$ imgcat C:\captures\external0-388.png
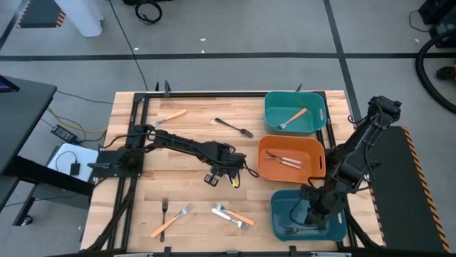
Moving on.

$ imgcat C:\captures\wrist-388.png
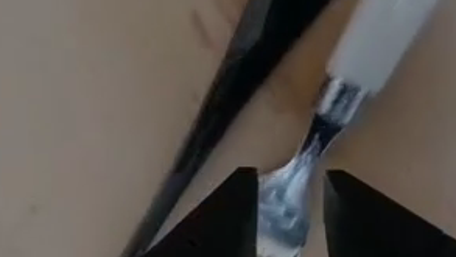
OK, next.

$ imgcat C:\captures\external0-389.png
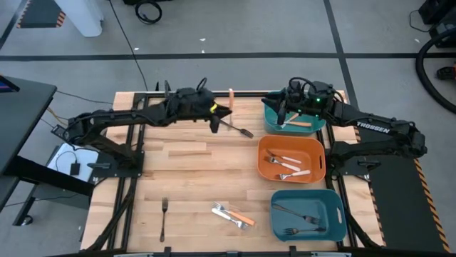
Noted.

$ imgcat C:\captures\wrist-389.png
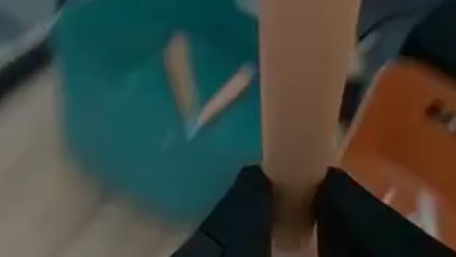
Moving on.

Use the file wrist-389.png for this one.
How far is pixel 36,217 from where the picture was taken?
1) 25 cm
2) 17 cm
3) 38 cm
3) 38 cm
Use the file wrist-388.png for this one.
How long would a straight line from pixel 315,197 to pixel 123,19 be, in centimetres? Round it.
7 cm.
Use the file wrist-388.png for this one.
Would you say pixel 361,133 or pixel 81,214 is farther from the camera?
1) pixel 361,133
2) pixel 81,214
2) pixel 81,214
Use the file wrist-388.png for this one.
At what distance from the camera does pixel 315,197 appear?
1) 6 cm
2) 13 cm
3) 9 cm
2) 13 cm
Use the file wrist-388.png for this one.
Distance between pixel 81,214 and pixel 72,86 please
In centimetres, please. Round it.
4 cm.
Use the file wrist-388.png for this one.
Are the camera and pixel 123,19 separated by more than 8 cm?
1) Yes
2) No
1) Yes
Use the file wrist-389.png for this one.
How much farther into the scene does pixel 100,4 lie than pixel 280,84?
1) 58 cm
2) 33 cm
2) 33 cm
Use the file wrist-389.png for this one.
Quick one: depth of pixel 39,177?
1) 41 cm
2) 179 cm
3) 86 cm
1) 41 cm
